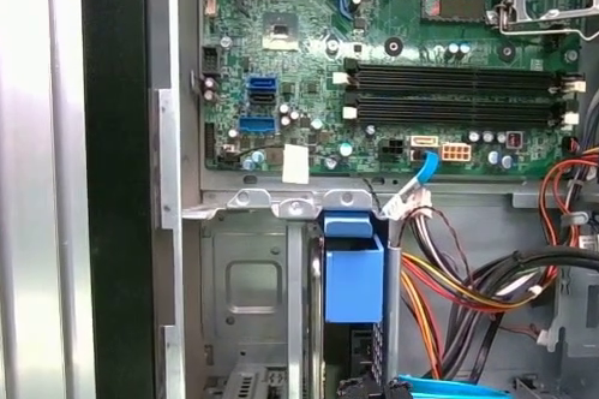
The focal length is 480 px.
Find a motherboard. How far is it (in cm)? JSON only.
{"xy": [355, 52], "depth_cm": 29.9}
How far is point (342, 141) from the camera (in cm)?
30.3
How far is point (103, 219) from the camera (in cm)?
14.5
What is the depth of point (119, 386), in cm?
15.0
